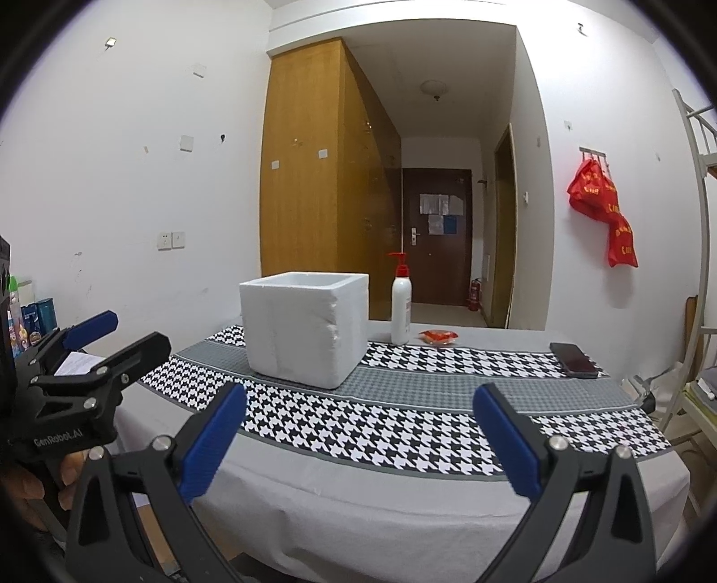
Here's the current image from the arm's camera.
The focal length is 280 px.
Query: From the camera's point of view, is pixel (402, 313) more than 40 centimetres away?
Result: Yes
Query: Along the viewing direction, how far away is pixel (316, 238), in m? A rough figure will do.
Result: Roughly 1.69 metres
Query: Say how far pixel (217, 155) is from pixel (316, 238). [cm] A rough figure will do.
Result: Roughly 83 centimetres
